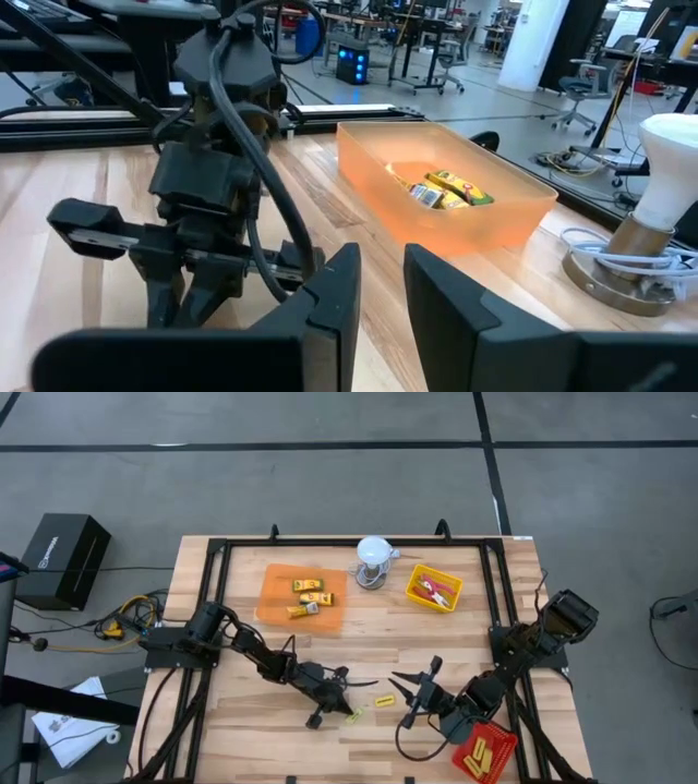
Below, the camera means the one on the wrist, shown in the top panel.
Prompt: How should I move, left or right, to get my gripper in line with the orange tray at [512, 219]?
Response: right

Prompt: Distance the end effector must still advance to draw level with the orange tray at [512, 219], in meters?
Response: 0.258

